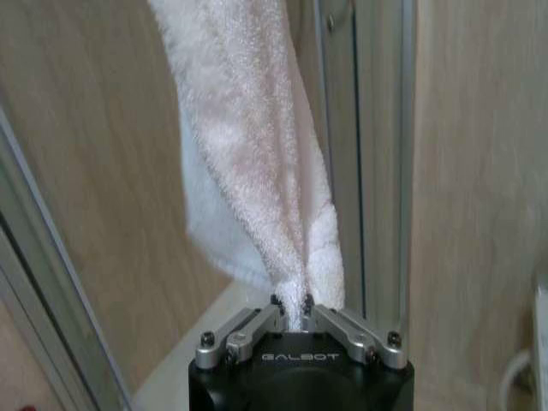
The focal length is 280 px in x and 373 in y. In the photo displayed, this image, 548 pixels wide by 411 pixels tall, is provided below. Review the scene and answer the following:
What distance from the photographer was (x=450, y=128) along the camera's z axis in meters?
0.542

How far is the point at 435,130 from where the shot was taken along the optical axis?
55.7cm

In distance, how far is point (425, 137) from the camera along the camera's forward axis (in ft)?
1.862

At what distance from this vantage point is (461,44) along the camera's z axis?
49.0 centimetres

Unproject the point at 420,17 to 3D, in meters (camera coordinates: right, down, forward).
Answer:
(0.261, -0.263, 0.499)

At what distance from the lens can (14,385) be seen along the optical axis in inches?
21.30

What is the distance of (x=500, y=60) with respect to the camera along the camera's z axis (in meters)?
0.467

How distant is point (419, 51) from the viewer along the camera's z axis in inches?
20.26

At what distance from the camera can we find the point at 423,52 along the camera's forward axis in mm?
515

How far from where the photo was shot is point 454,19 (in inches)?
19.21

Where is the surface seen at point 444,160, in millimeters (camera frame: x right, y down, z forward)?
(347, -79, 571)
